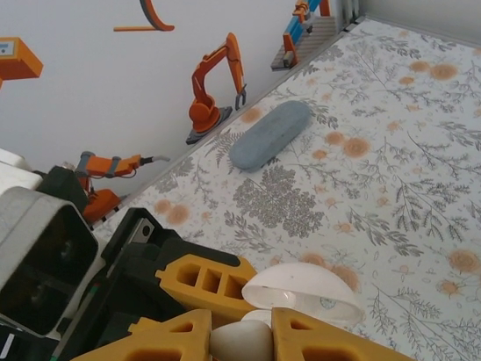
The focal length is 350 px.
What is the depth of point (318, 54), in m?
0.704
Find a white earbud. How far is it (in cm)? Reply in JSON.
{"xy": [253, 346], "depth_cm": 8.6}
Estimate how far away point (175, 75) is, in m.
0.638
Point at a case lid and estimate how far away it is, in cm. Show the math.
Location: (305, 290)
Opposite edges: (251, 278), (360, 303)
Size in the image = √((360 - 251)² + (303 - 278)²) = 112 px
Real size ≈ 4.3 cm
Depth = focal length · real size / size in the image = 350 · 4.3 / 112 = 13.4 cm
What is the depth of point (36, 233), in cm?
11.2
